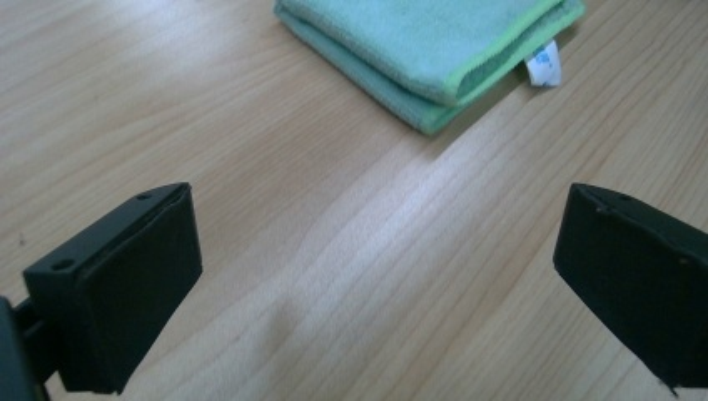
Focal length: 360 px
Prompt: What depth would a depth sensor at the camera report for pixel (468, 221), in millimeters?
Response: approximately 152 mm

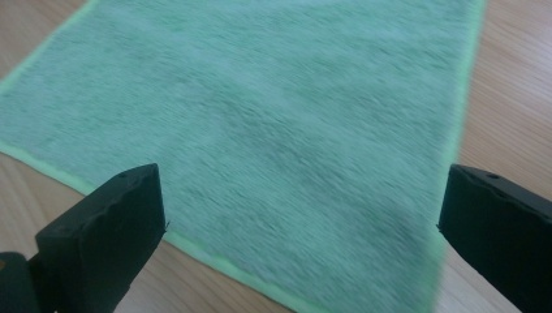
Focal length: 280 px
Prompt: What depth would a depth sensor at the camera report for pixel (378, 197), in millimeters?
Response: approximately 123 mm

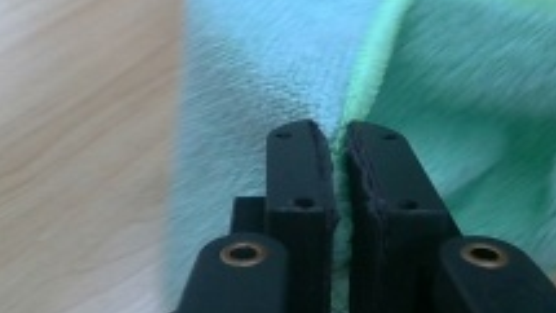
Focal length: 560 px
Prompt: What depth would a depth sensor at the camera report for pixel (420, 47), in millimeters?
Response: approximately 163 mm

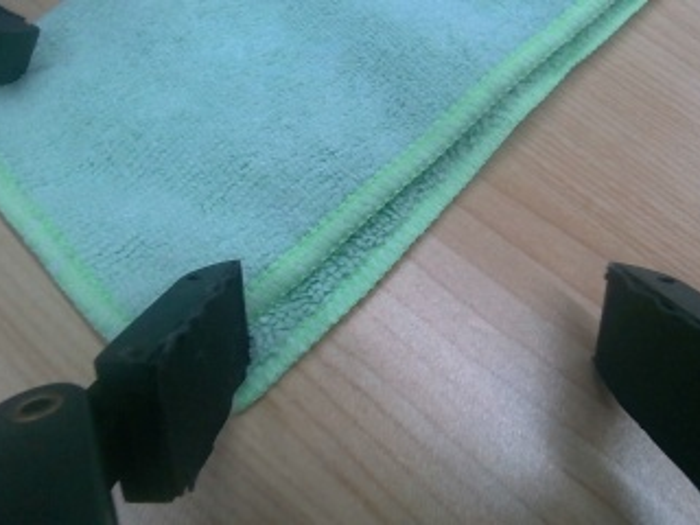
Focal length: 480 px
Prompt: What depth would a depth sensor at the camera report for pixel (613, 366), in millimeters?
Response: approximately 83 mm

